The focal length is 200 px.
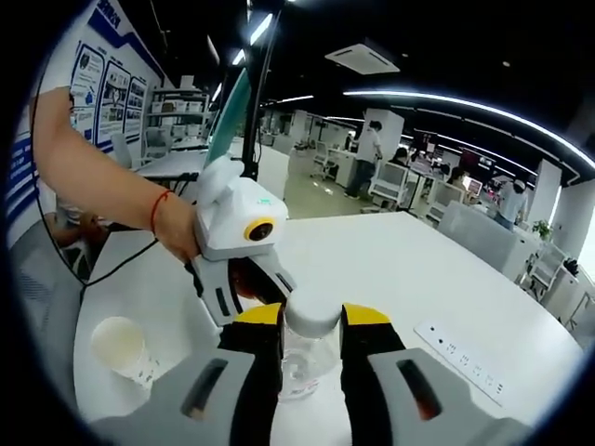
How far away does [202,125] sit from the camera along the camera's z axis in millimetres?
3391

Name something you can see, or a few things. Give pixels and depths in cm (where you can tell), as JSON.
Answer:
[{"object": "cap", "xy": [312, 311], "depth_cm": 9.8}, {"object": "black cable", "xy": [127, 260]}]

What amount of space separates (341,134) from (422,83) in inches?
109.98

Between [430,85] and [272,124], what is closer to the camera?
[430,85]

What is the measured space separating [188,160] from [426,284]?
0.734 metres

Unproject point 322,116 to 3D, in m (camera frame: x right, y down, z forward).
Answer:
(0.423, -2.941, 5.189)

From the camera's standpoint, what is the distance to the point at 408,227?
2.412 feet

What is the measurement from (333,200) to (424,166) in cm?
175.1

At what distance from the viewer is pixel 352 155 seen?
12.784 ft

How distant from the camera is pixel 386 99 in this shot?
4.457 m

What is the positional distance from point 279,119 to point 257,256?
5728mm

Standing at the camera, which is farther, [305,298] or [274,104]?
[274,104]

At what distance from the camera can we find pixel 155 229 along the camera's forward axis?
0.178 metres

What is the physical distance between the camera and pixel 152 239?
34.8cm

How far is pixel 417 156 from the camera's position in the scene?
10.261 feet

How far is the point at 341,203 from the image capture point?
3.284 metres

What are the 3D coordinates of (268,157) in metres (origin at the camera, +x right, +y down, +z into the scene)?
(-0.396, -0.603, 1.886)

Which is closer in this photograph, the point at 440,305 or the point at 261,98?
the point at 440,305
